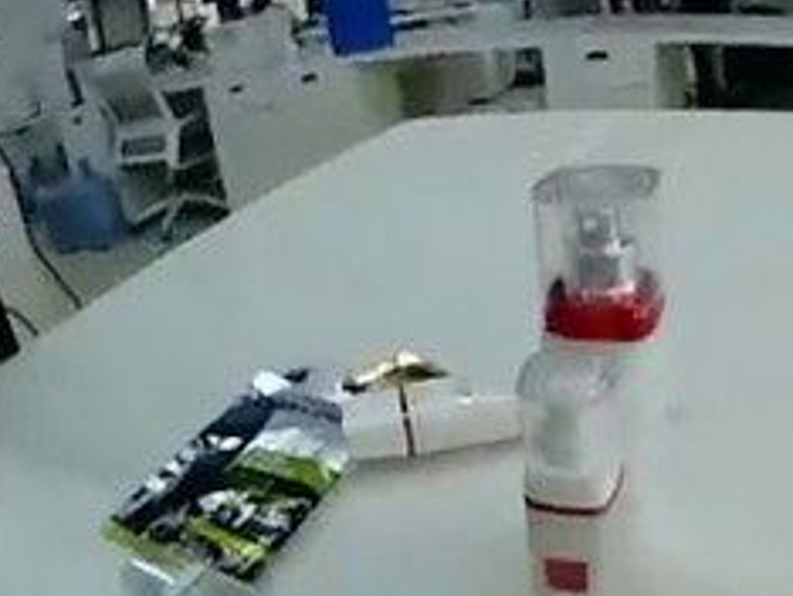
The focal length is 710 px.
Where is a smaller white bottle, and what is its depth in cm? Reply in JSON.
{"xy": [571, 387], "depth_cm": 20.4}
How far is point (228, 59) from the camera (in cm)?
297.2
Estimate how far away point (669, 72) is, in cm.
235.3
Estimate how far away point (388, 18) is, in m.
2.838
